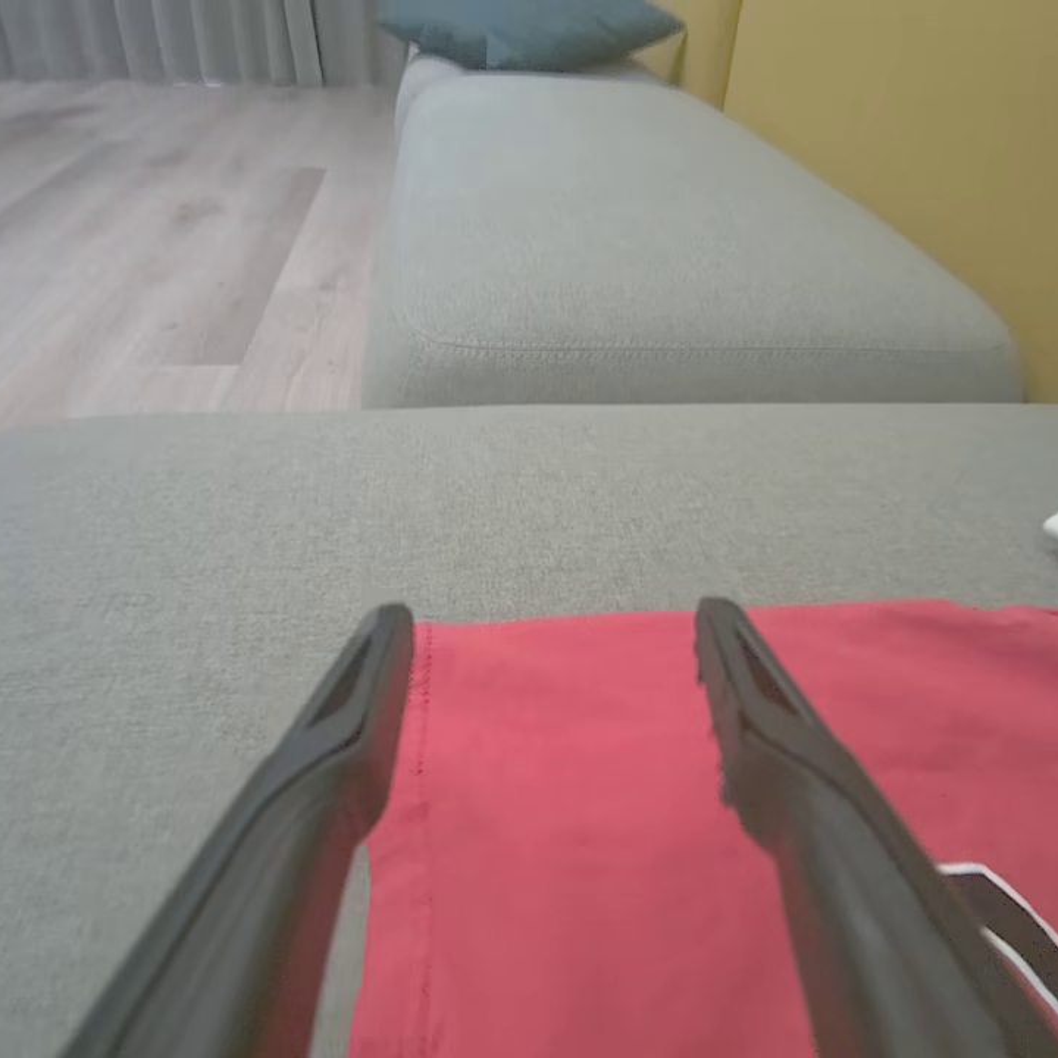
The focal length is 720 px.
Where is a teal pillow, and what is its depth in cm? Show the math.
Location: (585, 41)
Endpoints: (396, 36), (669, 36)
Size in pixels = 669 - 396 = 273 px
Actual size ~ 57.4 cm
Distance = focal length * actual size / size in pixels = 720 * 57.4 / 273 = 151.4 cm
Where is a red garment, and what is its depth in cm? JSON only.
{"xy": [579, 916], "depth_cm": 17.5}
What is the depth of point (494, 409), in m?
0.404
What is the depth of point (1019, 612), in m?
0.256
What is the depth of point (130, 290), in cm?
136.3
